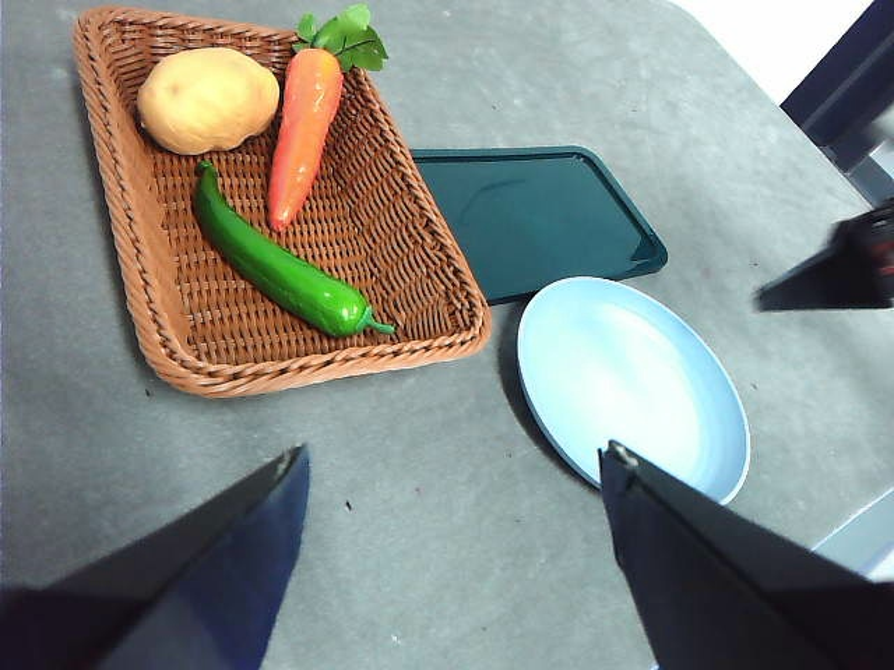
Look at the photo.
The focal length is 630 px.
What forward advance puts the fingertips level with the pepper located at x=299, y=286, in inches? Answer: Roughly 9.7 inches.
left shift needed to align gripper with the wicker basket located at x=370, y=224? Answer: yes
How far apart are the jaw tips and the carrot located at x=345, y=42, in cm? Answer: About 40.8 centimeters straight-line.
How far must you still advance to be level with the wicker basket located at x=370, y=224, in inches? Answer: 13.0 inches in the pointing direction.
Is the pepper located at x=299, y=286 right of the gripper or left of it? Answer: That's left.
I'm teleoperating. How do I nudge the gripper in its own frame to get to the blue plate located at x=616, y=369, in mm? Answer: Go 126 millimeters to the right, 128 millimeters down and 346 millimeters forward.
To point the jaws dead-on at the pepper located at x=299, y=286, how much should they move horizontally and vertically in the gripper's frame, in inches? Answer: The alignment correction needed for the pepper located at x=299, y=286 in the gripper frame is 3.7 inches to the left and 1.3 inches down.
